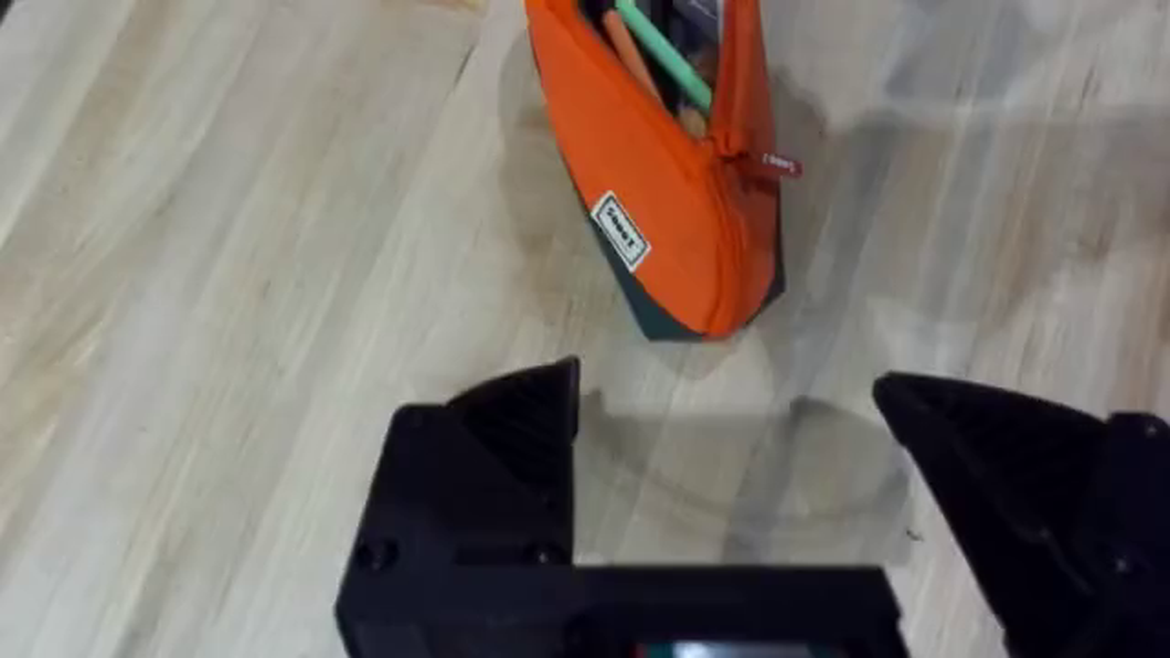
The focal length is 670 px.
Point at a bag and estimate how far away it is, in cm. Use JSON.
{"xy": [660, 183], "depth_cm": 29.1}
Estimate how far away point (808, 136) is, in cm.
36.9
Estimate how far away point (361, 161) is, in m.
0.393
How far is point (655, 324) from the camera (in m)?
0.341
